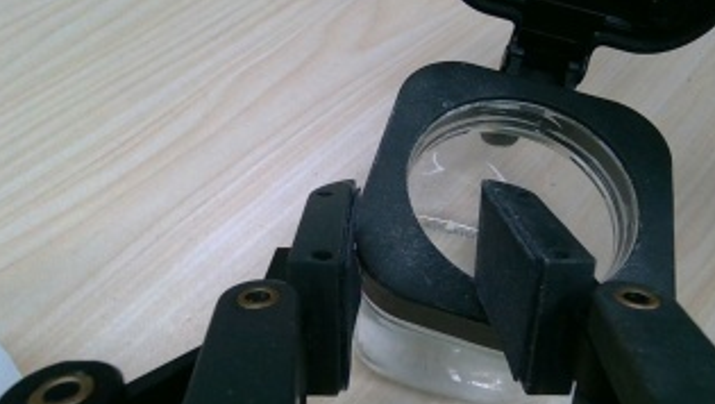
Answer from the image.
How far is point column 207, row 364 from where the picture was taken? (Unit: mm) 61 mm
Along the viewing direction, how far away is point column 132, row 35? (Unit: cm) 26.0 cm
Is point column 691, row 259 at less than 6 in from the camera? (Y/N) N
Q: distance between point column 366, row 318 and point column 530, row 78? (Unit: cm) 9.8 cm
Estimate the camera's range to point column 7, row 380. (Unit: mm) 89 mm
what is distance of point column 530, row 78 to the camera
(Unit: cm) 13.9 cm
